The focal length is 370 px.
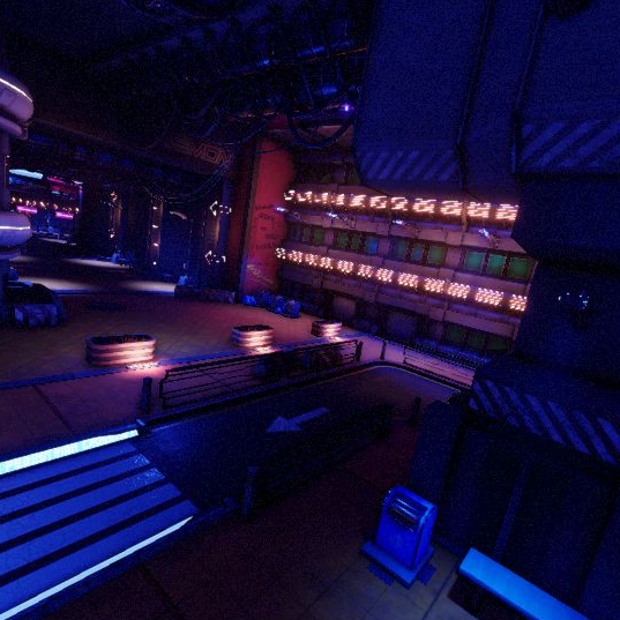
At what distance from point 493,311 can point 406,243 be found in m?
7.28

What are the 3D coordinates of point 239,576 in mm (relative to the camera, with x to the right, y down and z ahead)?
(-1150, 4424, 6039)

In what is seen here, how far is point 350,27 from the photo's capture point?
10.4 m

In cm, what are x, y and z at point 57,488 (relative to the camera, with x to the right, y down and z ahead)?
(-513, 367, 772)

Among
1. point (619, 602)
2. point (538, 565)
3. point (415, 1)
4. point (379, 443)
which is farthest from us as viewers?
point (379, 443)

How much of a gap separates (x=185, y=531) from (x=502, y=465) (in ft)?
19.6

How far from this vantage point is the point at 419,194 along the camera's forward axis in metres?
10.5

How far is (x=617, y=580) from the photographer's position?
5.37 metres

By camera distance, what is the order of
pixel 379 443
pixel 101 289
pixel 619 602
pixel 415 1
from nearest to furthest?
pixel 619 602, pixel 415 1, pixel 379 443, pixel 101 289

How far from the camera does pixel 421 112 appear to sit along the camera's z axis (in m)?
8.45

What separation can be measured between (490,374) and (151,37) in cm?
1840

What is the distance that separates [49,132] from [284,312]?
17660 mm

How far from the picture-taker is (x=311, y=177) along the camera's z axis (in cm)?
3032

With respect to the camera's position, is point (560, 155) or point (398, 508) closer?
point (560, 155)

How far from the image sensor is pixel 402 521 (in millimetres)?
6600

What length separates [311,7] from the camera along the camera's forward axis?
10.8 m

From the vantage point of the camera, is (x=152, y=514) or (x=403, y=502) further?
(x=152, y=514)

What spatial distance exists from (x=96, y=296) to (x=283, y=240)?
14404 mm

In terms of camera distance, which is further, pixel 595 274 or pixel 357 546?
pixel 357 546

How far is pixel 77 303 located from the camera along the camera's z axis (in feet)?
71.7

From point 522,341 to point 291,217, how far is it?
2584 cm

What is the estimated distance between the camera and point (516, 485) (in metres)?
6.19

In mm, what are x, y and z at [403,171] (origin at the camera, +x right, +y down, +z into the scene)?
(2376, -3461, 9286)
